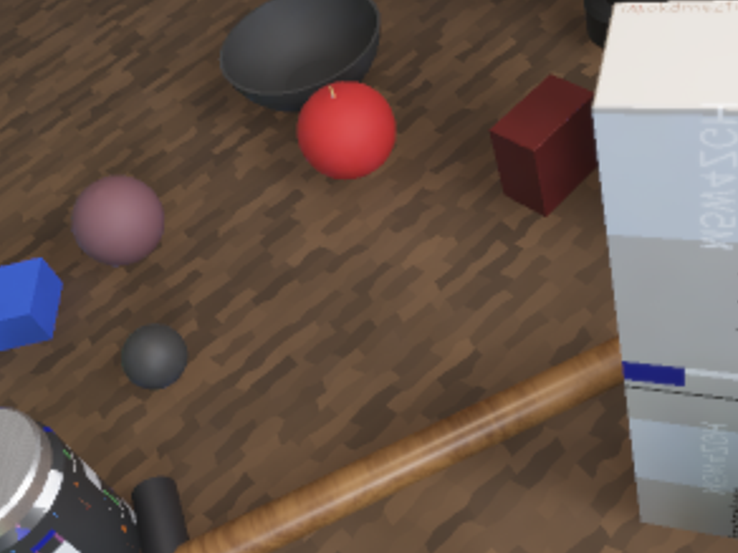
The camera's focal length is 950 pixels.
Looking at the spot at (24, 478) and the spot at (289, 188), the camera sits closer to the spot at (24, 478).
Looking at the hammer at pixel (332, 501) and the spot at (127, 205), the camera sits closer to the hammer at pixel (332, 501).
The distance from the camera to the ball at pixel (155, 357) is 604 mm.
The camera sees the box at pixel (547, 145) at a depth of 596 mm.
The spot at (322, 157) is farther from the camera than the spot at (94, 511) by 155 mm.
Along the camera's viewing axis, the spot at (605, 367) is 533 mm out.
